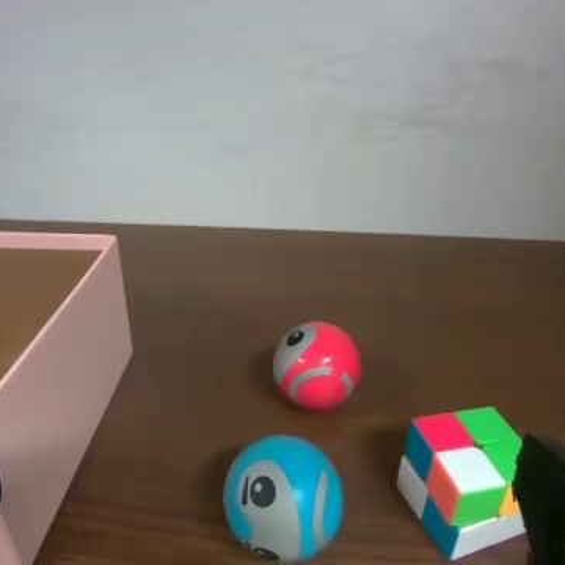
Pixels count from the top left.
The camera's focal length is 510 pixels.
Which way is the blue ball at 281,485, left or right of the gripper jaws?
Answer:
right
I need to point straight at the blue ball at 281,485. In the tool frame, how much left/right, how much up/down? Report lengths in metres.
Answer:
right 0.017 metres, down 0.112 metres
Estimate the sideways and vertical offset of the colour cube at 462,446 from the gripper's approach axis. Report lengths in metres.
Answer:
right 0.112 metres, down 0.115 metres
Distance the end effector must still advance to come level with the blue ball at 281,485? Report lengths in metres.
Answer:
~0.102 metres
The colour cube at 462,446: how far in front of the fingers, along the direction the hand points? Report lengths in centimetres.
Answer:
~13.1 centimetres
